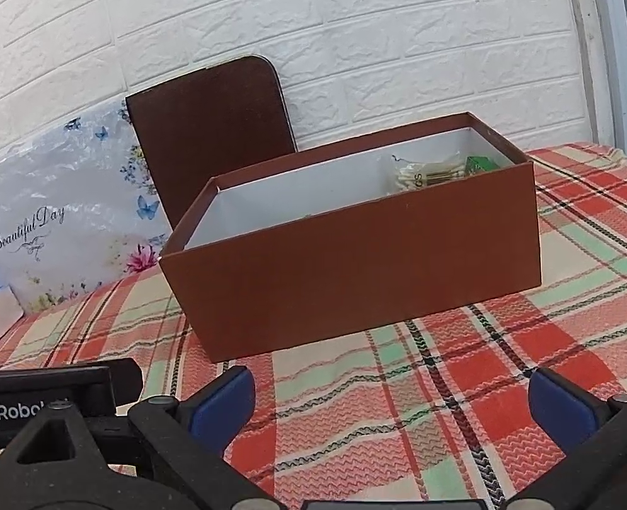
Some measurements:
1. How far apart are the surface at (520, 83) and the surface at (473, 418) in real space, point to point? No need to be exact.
58 cm
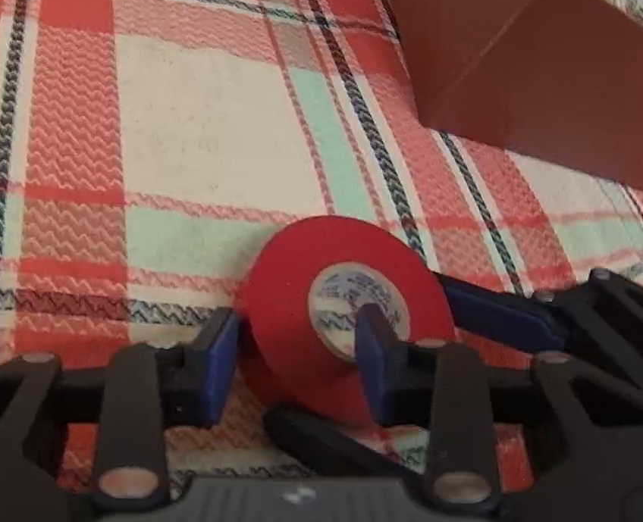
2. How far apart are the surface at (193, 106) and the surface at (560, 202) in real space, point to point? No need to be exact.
20 cm
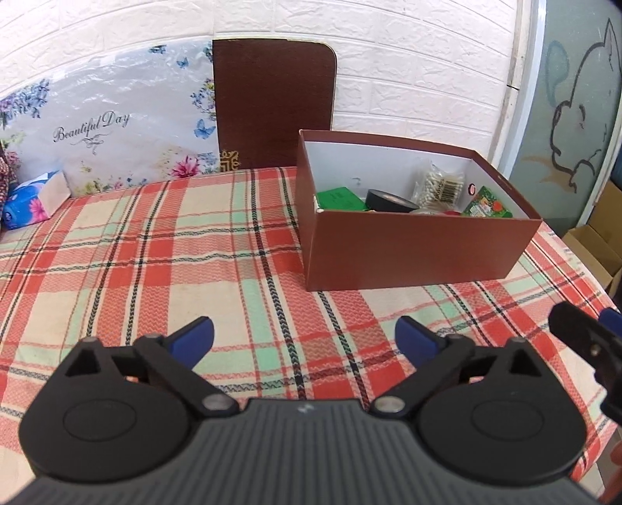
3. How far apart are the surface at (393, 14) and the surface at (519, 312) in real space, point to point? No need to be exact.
54 cm
